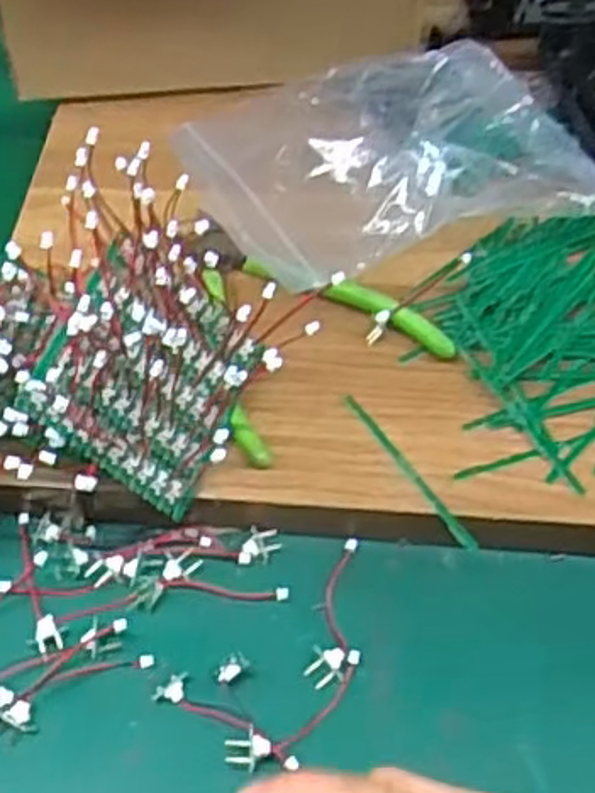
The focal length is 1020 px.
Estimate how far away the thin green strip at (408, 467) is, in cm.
41.9
